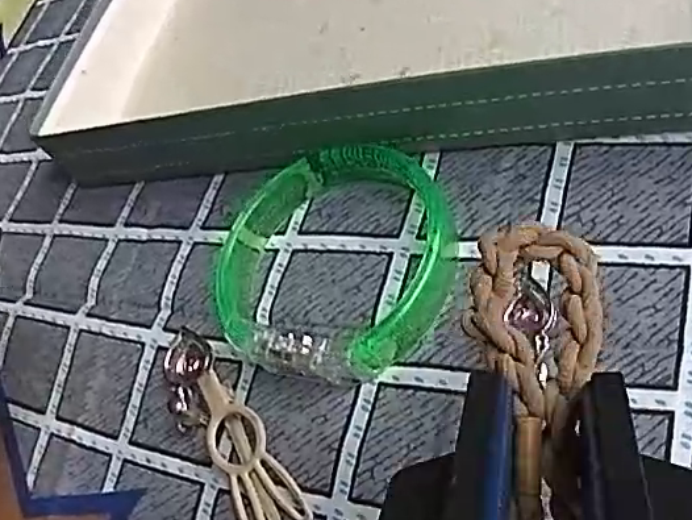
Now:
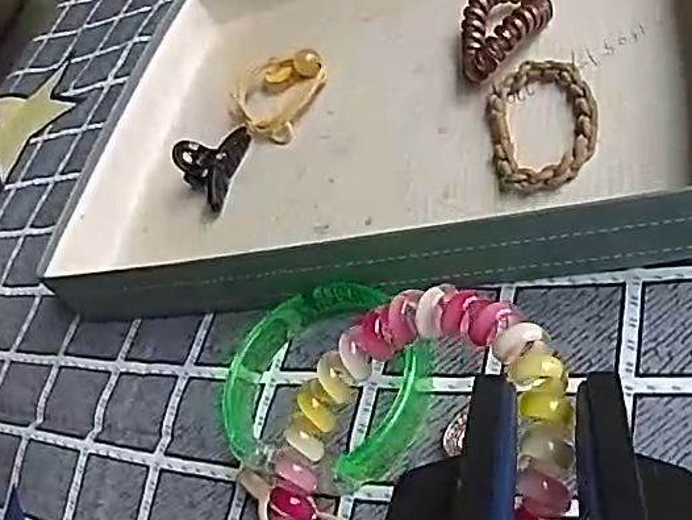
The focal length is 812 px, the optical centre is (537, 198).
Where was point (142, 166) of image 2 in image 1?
[152, 19]
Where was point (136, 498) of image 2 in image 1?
[129, 379]
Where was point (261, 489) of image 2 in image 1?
[269, 367]
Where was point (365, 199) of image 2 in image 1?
[401, 46]
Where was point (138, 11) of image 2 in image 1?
out of view
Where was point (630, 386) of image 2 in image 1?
out of view
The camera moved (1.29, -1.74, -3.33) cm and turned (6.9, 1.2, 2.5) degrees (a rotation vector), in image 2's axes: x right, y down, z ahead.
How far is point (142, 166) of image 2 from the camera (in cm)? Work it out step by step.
Match in image 1: (152, 19)
Lens distortion: too large to triangulate
Depth by eye: about 37.7 cm
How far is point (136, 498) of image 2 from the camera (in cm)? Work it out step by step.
Match in image 1: (129, 379)
Lens distortion: too large to triangulate
Depth by eye: about 25.9 cm
